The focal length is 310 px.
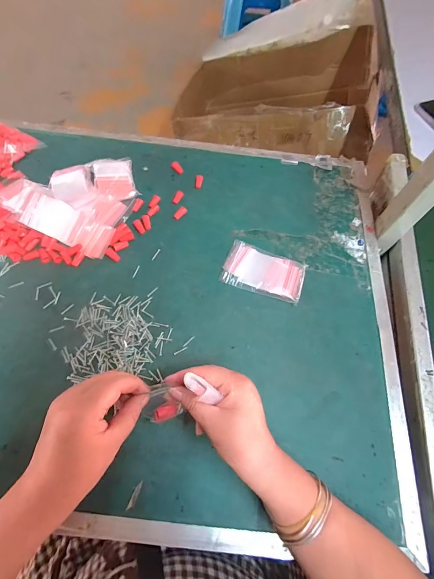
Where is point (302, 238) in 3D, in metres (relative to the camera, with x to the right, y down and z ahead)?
(0.138, -0.083, 0.495)

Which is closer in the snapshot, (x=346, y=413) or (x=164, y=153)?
(x=346, y=413)

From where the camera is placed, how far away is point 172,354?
1.311 ft

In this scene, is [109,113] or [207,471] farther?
[109,113]

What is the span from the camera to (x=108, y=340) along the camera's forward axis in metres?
0.405

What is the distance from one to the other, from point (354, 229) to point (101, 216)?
0.409m

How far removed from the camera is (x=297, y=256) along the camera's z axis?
18.86 inches

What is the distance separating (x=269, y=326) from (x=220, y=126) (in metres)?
0.818

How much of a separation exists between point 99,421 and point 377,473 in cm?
31.7

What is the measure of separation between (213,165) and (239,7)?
4.922 ft

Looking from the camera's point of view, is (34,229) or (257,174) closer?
(34,229)

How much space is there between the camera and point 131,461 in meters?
0.344

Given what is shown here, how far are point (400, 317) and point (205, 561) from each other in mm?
400

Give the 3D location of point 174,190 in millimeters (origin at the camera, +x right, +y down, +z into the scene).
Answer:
(-72, -170, 525)

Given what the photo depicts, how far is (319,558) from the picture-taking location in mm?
278

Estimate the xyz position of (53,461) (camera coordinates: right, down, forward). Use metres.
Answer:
(-0.128, 0.135, 0.240)

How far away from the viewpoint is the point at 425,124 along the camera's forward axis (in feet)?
2.018

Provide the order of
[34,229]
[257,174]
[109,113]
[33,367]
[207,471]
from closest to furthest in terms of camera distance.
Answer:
[207,471] < [33,367] < [34,229] < [257,174] < [109,113]

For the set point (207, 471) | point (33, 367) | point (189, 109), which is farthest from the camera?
point (189, 109)

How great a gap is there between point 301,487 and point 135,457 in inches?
7.13

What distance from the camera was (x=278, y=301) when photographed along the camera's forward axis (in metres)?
0.441

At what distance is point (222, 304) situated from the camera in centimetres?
43.5

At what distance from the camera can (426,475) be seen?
35.1cm
